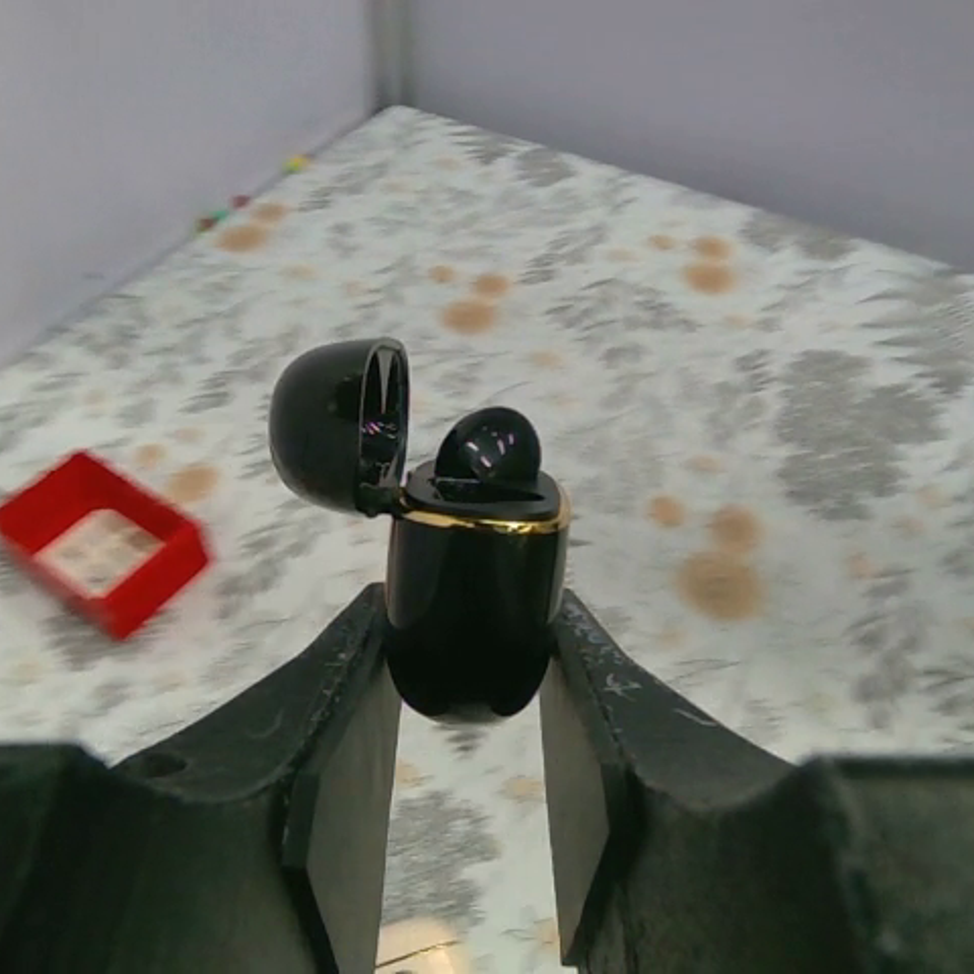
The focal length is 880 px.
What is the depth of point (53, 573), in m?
0.429
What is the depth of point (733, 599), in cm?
45.3
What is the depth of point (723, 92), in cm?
69.4
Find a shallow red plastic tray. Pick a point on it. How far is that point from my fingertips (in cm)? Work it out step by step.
Where the fingertips would meet: at (468, 606), depth ~ 14.9 cm
Shallow red plastic tray: at (86, 488), depth ~ 48.1 cm
Forward = object depth - fingertip depth = 48.1 - 14.9 = 33.2 cm
Right of the fingertips ~ -21.6 cm
Down from the fingertips ~ -2.3 cm
Distance = sqrt(forward**2 + right**2 + down**2) = sqrt(33.2**2 + (-21.6)**2 + (-2.3)**2) = 39.7 cm
